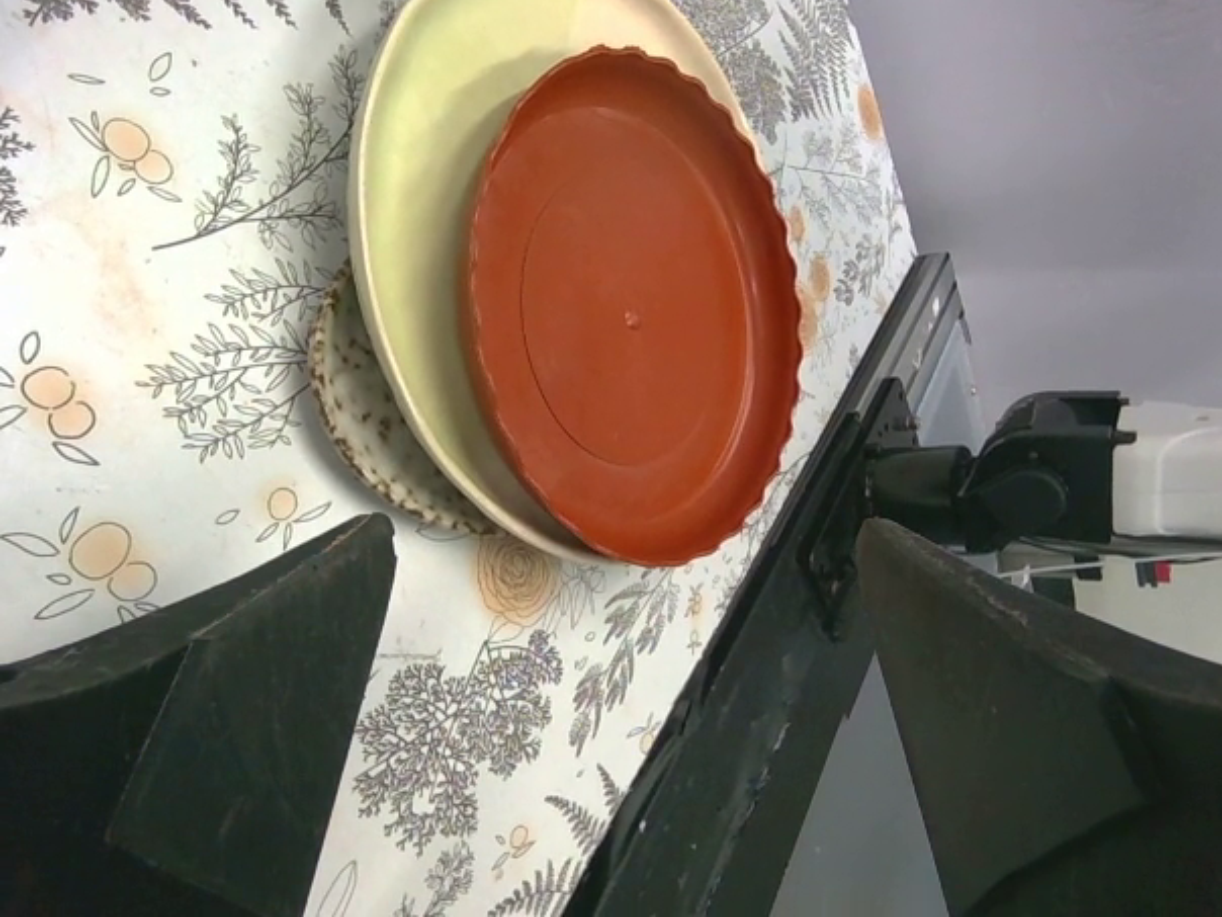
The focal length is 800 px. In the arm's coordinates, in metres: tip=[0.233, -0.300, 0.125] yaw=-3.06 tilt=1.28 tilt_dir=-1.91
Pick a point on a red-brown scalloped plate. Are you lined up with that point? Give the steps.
Red-brown scalloped plate: pixel (638, 310)
Where the gripper would land if it went straight down: (307, 549)
Gap right in the image ≈ 0.102 m
Gap up in the image ≈ 0.089 m
Image right, in the arm's axes = (cos(yaw), sin(yaw)) = (cos(-3.06), sin(-3.06)) = (-0.997, -0.082)
Image up, in the arm's axes = (-sin(yaw), cos(yaw)) = (0.082, -0.997)
Move = gap right · image right + gap up · image up = 0.102 · (-0.997, -0.082) + 0.089 · (0.082, -0.997) = (-0.094, -0.097) m
New position = tip + move = (0.233, -0.300) + (-0.094, -0.097) = (0.139, -0.397) m
Distance to move = √((-0.094)² + (-0.097)²) = 0.135 m
Lined up (within 0.02 m)? 0.135 ≥ 0.02, so no
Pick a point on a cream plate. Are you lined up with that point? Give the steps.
Cream plate: pixel (425, 189)
Where the gripper would land if it went straight down: (307, 549)
Gap right in the image ≈ 0.011 m
Gap up in the image ≈ 0.100 m
Image right, in the arm's axes = (cos(yaw), sin(yaw)) = (cos(-3.06), sin(-3.06)) = (-0.997, -0.082)
Image up, in the arm's axes = (-sin(yaw), cos(yaw)) = (0.082, -0.997)
Move = gap right · image right + gap up · image up = 0.011 · (-0.997, -0.082) + 0.100 · (0.082, -0.997) = (-0.003, -0.101) m
New position = tip + move = (0.233, -0.300) + (-0.003, -0.101) = (0.230, -0.401) m
Distance to move = √((-0.003)² + (-0.101)²) = 0.101 m
Lined up (within 0.02 m)? 0.101 ≥ 0.02, so no
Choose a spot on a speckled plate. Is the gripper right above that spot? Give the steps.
Speckled plate: pixel (355, 411)
Where the gripper would land if it went straight down: (307, 549)
Gap right in the image ≈ 0.005 m
Gap up in the image ≈ 0.038 m
Image right, in the arm's axes = (cos(yaw), sin(yaw)) = (cos(-3.06), sin(-3.06)) = (-0.997, -0.082)
Image up, in the arm's axes = (-sin(yaw), cos(yaw)) = (0.082, -0.997)
Move = gap right · image right + gap up · image up = 0.005 · (-0.997, -0.082) + 0.038 · (0.082, -0.997) = (-0.002, -0.038) m
New position = tip + move = (0.233, -0.300) + (-0.002, -0.038) = (0.231, -0.338) m
Distance to move = √((-0.002)² + (-0.038)²) = 0.038 m
Lined up (within 0.02 m)? 0.038 ≥ 0.02, so no
